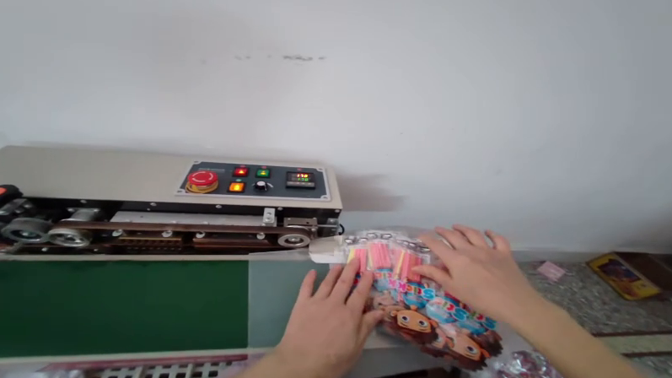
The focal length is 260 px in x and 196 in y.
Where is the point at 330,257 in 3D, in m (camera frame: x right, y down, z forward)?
(-0.009, 0.137, 0.409)

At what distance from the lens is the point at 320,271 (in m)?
0.386

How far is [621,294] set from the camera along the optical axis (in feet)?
3.868

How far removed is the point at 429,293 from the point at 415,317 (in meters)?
0.042

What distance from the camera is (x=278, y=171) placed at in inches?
17.54

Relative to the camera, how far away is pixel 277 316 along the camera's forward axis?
0.333 meters

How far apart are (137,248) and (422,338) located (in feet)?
1.351

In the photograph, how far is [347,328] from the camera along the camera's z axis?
0.928 ft

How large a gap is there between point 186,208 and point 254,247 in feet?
0.420

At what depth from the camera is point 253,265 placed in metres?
0.375

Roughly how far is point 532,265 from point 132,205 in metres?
1.434

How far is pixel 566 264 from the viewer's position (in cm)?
127.0

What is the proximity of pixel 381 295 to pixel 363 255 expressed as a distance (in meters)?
0.069

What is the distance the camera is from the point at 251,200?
38.0 centimetres

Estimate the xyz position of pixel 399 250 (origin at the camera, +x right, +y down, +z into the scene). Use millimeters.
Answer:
(91, 118, 397)

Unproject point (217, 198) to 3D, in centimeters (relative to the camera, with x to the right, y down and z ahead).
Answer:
(-17.2, 1.9, 37.0)

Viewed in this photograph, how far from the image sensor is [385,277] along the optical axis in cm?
37.3
